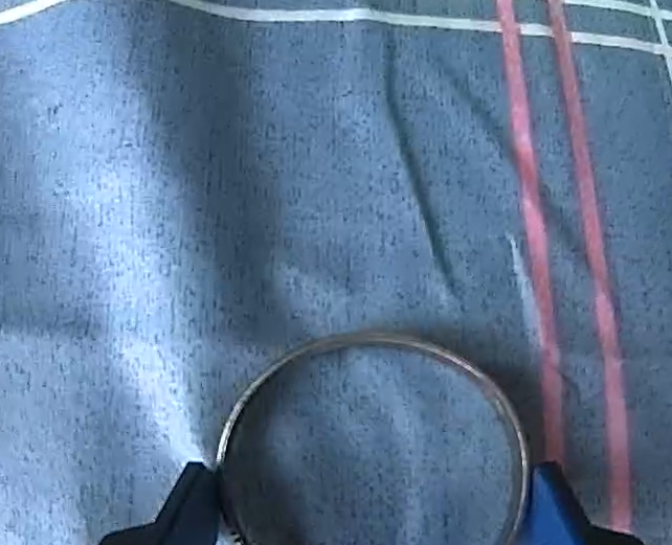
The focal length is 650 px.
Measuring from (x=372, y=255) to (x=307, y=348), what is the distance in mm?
24

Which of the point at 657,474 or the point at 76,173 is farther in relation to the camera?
the point at 76,173

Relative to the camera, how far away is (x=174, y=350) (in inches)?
5.18

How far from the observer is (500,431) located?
0.126 meters

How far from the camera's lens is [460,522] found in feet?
0.397

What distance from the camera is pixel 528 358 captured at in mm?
130

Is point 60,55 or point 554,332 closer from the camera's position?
point 554,332

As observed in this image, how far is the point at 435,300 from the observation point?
0.440 feet

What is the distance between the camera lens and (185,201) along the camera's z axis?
0.458ft

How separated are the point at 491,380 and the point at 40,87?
0.435 ft

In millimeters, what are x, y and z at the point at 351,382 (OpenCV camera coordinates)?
(3, 22, 130)

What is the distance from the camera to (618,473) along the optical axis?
0.122 meters

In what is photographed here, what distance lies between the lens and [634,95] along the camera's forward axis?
5.81 inches

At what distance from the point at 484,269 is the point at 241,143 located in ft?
0.202

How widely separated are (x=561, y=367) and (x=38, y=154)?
0.438 ft

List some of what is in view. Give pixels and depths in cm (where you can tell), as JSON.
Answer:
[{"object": "thin silver bangle", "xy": [371, 478]}, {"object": "blue striped cloth", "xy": [57, 232], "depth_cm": 14.2}]

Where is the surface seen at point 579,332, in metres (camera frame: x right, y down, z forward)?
(0.052, 0.012, 0.131)
